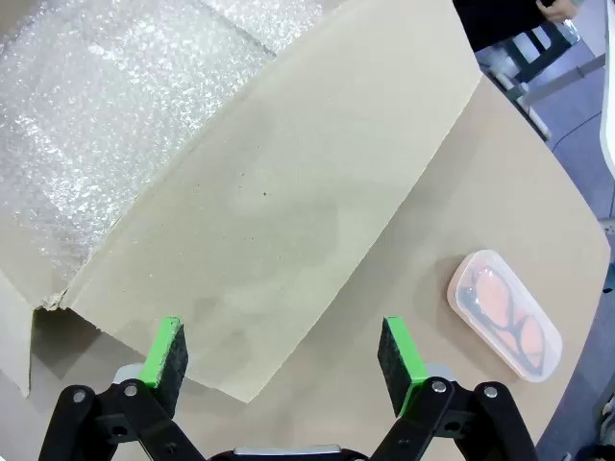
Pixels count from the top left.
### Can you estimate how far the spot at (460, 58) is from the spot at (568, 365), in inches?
14.6

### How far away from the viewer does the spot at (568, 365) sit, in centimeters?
32.0

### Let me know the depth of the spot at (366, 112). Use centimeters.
19.7

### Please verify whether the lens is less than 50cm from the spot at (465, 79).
Yes.

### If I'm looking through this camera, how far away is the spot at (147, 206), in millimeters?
139

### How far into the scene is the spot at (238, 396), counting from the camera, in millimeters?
194

